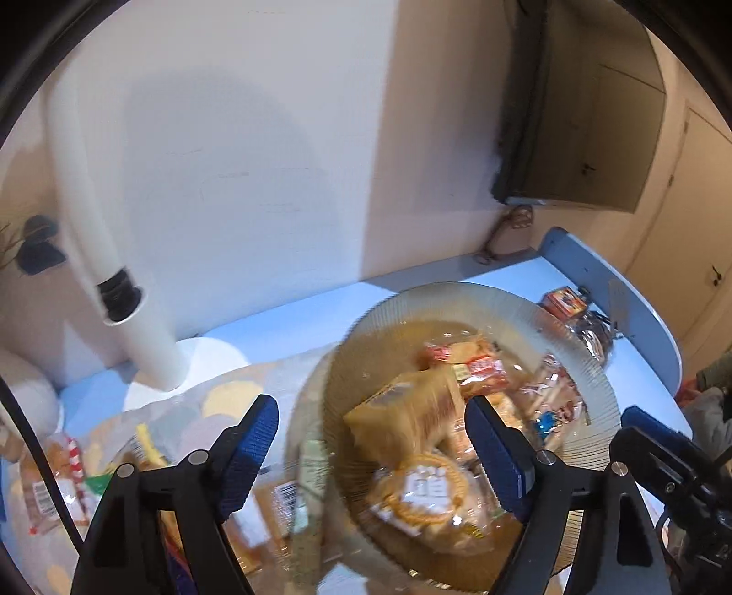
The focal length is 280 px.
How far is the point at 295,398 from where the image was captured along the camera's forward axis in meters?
0.23

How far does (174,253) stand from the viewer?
22.3 cm

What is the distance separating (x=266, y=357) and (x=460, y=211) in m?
0.33

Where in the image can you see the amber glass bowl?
(590,389)

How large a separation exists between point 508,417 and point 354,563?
0.17m

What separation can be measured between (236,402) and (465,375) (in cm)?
20.3

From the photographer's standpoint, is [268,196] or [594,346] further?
[594,346]

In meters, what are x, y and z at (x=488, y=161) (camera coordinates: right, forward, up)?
(0.177, 0.329, 0.231)

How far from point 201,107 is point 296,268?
0.21 m

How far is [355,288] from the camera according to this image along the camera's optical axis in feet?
1.23

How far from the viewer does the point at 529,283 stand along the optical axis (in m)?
0.43

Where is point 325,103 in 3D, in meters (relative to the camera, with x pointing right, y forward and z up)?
(-0.037, 0.197, 0.198)

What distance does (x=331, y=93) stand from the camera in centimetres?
19.1

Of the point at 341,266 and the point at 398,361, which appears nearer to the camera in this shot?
the point at 398,361

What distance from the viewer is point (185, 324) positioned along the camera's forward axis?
28.1 centimetres

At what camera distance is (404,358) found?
25.6 cm

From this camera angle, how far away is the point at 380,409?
0.547 feet

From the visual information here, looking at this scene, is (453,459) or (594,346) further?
(594,346)
